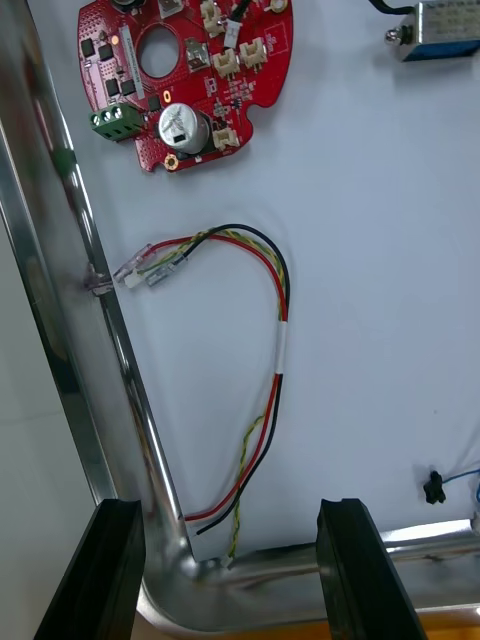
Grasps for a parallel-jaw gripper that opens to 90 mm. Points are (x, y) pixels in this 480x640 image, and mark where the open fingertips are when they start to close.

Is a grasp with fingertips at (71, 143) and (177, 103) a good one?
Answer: No

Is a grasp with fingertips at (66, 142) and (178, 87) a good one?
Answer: No

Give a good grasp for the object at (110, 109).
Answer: [[110, 85], [132, 162]]

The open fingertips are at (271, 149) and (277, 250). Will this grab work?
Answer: No

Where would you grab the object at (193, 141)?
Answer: [[197, 77], [207, 180]]

